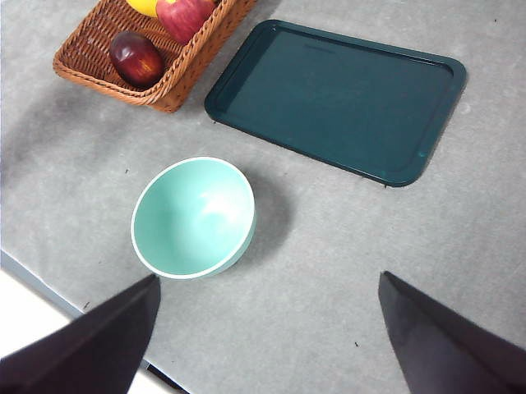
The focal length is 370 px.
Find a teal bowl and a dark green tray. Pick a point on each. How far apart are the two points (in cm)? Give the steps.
Teal bowl: pixel (194, 217), depth ≈ 40.0 cm
Dark green tray: pixel (338, 98), depth ≈ 41.8 cm
Offset across the image ≈ 20.7 cm
Depth offset = 41.8 - 40.0 = 1.8 cm
Straight-line distance = √(offset across the image² + depth offset²) = √(20.7² + 1.8²) = 20.8 cm
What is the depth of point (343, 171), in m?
0.384
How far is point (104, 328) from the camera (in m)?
0.089
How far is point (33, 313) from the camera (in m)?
0.399
